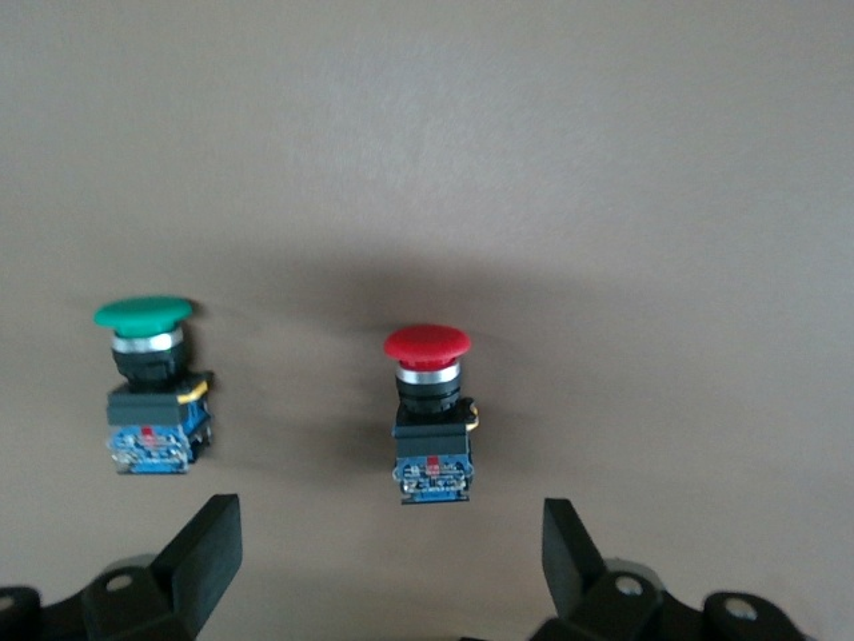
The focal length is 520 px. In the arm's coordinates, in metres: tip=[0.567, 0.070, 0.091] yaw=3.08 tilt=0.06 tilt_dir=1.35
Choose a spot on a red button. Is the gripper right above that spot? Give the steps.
Red button: at (427, 402)
Spot straight below the gripper: (406, 429)
Offset right in the image ≈ 0.009 m
Offset up in the image ≈ 0.013 m
Image right, in the arm's axes = (cos(yaw), sin(yaw)) = (cos(3.08), sin(3.08)) = (-0.998, 0.062)
Image up, in the arm's axes = (-sin(yaw), cos(yaw)) = (-0.062, -0.998)
Move = offset right * image right + offset up * image up = 0.009 * (-0.998, 0.062) + 0.013 * (-0.062, -0.998) = (-0.010, -0.012) m
Target = tip + move = (0.567, 0.070) + (-0.010, -0.012) = (0.557, 0.058) m
Distance to move = sqrt((-0.010)^2 + (-0.012)^2) = 0.016 m
Lined up (within 0.02 m)? 0.016 < 0.02, so yes
